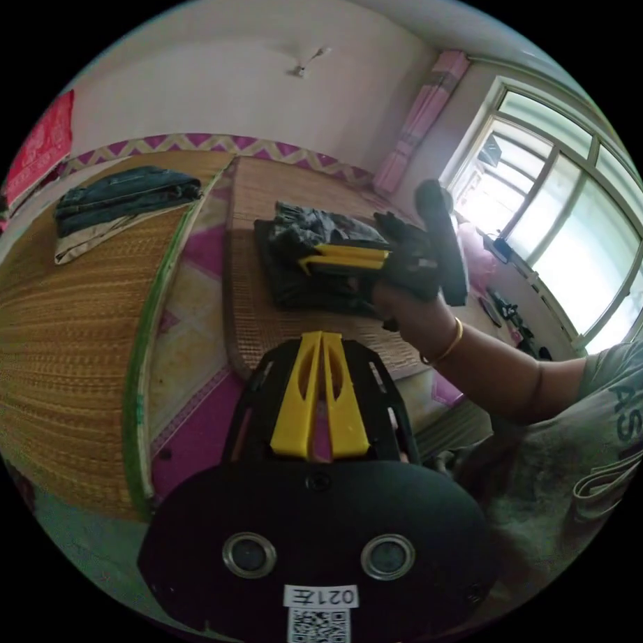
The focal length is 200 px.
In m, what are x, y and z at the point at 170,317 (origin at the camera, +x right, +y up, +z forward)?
(-0.235, 0.009, 0.257)

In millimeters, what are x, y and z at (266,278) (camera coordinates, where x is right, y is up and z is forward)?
(-106, 82, 367)

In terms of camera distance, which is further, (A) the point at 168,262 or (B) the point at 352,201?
(B) the point at 352,201

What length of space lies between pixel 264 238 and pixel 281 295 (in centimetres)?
20.2

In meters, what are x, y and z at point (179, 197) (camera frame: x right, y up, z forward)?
(-0.389, 0.341, 0.397)

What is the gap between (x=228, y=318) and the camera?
28.7 cm

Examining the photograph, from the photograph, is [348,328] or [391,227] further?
[391,227]

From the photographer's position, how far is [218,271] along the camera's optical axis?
14.04 inches

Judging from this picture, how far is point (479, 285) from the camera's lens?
3.423 feet

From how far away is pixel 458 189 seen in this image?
1.46m

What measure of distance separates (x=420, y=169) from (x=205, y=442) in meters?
2.57

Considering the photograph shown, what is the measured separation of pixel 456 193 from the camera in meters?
1.48

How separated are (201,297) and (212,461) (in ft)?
0.84

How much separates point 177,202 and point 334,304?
0.52 m

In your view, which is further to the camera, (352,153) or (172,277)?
(352,153)

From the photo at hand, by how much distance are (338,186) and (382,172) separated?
0.77m

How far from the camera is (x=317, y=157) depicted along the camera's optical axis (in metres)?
1.76

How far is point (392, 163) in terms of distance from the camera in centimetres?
169.3

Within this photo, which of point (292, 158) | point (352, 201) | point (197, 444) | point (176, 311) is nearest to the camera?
point (197, 444)

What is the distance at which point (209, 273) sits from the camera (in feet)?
1.13

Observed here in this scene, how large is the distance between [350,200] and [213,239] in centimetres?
111.7

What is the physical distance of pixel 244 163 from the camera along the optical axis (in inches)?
44.63

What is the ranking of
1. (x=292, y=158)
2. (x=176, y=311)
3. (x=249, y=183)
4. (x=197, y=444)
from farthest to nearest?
(x=292, y=158)
(x=249, y=183)
(x=176, y=311)
(x=197, y=444)
